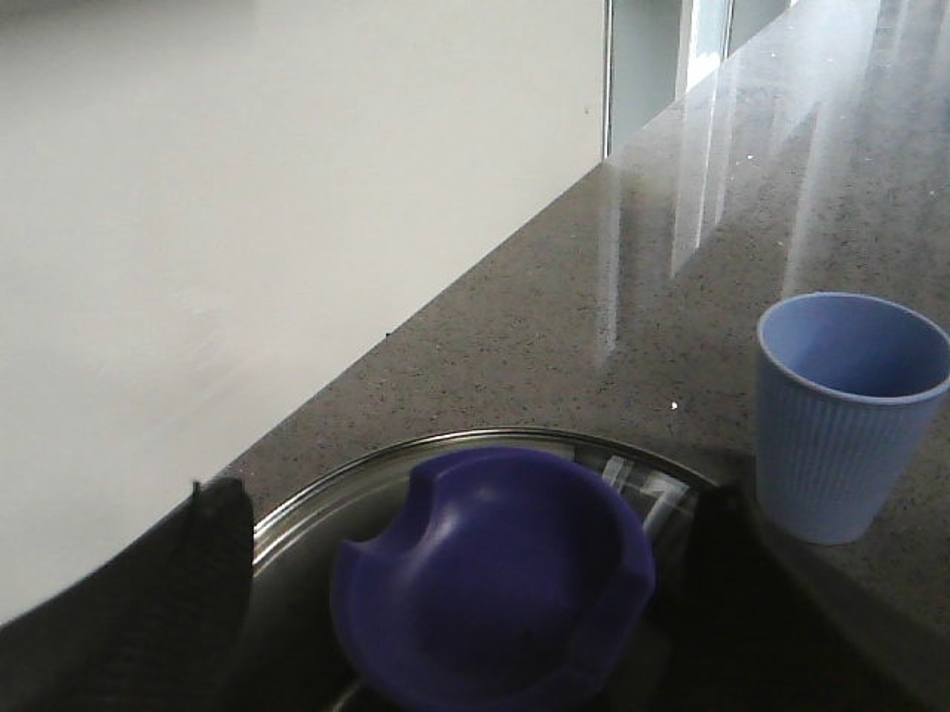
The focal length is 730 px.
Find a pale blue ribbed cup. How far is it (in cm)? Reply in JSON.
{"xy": [852, 364], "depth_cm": 36.6}
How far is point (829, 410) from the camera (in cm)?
31.3
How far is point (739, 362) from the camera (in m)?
0.494
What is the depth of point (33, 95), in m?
0.297
